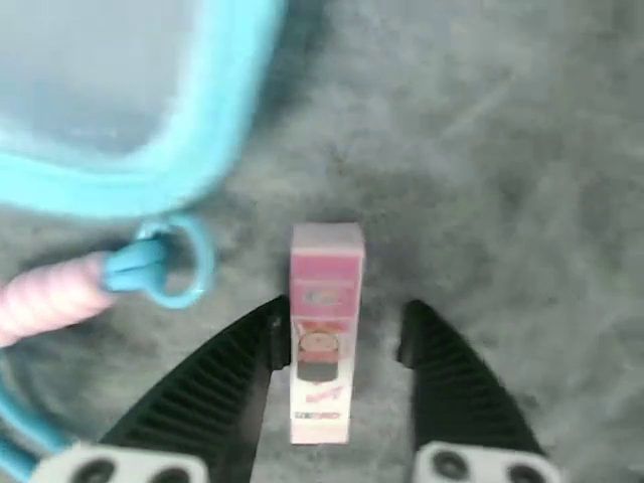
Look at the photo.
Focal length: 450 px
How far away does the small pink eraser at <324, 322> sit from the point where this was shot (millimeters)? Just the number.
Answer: 112
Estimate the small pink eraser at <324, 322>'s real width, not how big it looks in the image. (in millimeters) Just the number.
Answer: 16
